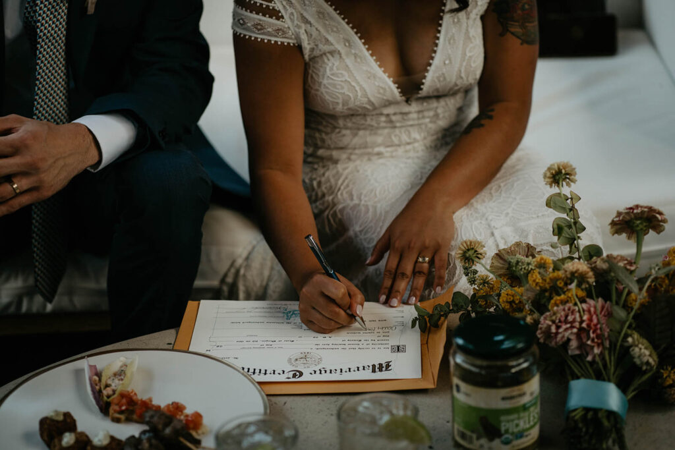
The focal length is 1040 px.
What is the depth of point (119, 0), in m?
1.731
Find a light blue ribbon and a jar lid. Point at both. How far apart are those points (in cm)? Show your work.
Light blue ribbon: at (596, 396), depth ≈ 104.5 cm
Jar lid: at (494, 337), depth ≈ 101.0 cm
Gap in the image plane ≈ 12.5 cm
Depth gap = 104.5 − 101.0 = 3.5 cm
Distance = √(gap in the image plane² + depth gap²) = √(12.5² + 3.5²) = 13.0 cm
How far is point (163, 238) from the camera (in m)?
1.679
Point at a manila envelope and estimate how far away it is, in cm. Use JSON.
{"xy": [426, 348], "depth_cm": 124.6}
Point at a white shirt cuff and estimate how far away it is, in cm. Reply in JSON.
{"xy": [109, 136], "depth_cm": 160.9}
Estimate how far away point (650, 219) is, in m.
1.141
